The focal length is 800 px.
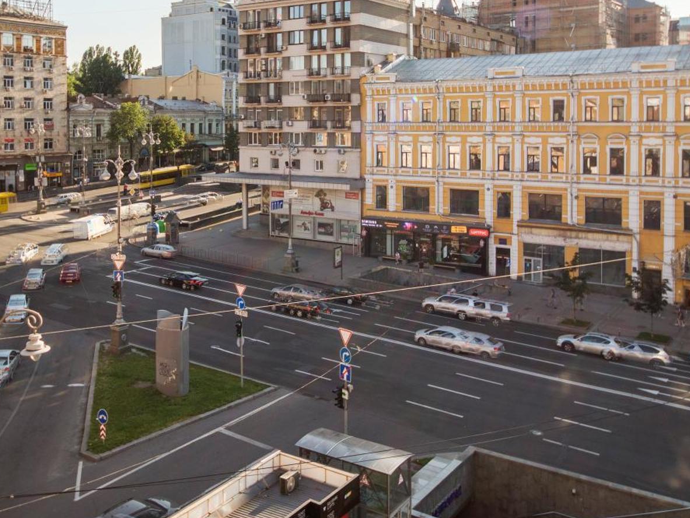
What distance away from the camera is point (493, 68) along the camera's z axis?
5303 centimetres

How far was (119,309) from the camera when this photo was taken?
125 ft

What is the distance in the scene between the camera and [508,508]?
81.3 ft

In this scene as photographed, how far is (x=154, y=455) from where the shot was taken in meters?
26.4

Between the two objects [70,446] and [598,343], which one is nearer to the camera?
[70,446]

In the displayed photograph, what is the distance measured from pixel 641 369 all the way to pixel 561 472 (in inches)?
605

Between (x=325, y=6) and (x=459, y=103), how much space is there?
14740mm

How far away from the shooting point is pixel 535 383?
34840 mm

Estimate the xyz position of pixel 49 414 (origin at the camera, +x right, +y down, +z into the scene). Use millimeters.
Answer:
(-11129, 5879, 29610)

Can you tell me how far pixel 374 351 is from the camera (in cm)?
3816

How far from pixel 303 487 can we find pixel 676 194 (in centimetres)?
3525

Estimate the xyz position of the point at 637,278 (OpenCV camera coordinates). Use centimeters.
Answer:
(1600, 103, 4661)

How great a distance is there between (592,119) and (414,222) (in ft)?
42.9

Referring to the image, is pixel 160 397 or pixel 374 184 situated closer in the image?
pixel 160 397

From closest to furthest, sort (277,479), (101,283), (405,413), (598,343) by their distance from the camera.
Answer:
(277,479), (405,413), (598,343), (101,283)

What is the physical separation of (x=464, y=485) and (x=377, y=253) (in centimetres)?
3418

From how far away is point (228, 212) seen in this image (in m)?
76.8

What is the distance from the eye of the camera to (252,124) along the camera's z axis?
65.6 meters

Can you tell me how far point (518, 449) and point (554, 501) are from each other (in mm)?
3929

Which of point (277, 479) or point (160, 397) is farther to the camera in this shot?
point (160, 397)

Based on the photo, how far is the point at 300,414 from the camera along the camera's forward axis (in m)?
30.5

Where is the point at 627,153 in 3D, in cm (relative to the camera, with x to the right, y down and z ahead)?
(1623, -617, 4832)

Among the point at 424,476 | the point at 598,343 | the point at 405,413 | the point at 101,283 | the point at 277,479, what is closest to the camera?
the point at 277,479
